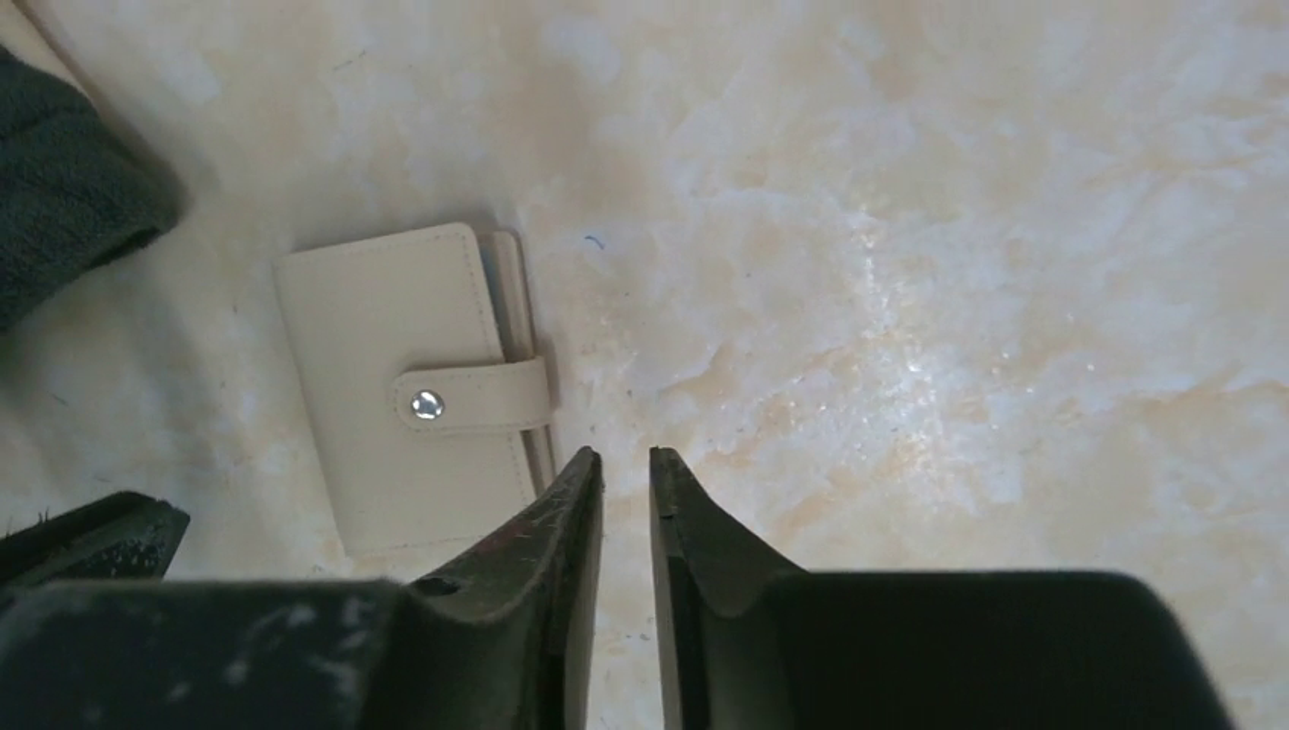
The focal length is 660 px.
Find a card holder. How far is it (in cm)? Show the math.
Location: (405, 304)
Endpoints: (391, 236), (457, 539)
Apparent span = sqrt((457 - 391)^2 + (539 - 236)^2) = 310 px
Actual span: about 10.2 cm
Depth = focal length * actual span / apparent span = 660 * 10.2 / 310 = 21.7 cm
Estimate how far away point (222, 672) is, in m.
0.031
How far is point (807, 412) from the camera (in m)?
0.212
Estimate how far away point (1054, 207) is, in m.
0.189
